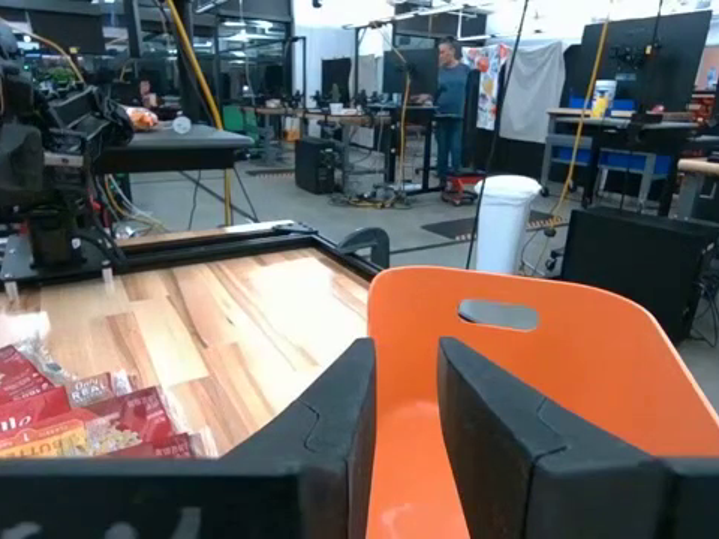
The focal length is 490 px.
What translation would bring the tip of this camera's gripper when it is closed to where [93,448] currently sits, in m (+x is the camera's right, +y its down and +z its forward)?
(-0.173, 0.090, 0.185)

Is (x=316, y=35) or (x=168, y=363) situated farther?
(x=316, y=35)

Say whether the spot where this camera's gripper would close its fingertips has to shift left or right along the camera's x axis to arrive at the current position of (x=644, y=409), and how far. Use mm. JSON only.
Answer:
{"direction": "right", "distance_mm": 143}

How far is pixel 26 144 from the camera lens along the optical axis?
441 mm

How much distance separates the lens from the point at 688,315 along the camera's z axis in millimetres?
2039

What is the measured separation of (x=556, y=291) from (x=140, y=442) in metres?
0.30

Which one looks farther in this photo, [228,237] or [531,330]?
[228,237]

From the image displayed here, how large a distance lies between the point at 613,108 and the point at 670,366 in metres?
2.81

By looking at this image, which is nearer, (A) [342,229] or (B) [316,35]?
(A) [342,229]

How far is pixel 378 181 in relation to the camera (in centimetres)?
459.7

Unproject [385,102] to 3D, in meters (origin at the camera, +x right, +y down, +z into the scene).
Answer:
(0.233, -1.471, 4.275)

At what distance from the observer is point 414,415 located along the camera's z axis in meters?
0.38

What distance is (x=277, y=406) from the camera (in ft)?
1.29

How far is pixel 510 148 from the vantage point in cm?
475.5

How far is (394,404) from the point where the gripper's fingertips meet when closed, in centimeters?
28.9

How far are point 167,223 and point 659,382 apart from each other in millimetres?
3547

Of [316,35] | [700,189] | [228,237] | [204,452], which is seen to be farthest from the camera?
[316,35]

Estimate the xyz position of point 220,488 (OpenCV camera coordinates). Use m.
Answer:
(-0.010, 0.015, 0.034)

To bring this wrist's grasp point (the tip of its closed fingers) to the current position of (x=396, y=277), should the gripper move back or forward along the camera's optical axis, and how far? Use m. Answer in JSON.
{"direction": "forward", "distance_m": 0.260}

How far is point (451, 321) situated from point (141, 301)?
391 millimetres

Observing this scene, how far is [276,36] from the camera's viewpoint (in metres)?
4.92

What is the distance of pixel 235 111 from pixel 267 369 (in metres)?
5.00

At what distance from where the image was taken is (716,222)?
2243 mm

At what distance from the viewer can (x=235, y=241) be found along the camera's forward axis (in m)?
0.80

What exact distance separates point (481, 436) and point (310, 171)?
467.1 centimetres

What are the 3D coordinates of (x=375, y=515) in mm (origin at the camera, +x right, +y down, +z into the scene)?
(10, 147, 288)

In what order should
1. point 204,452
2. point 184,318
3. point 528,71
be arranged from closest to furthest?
point 204,452 → point 184,318 → point 528,71
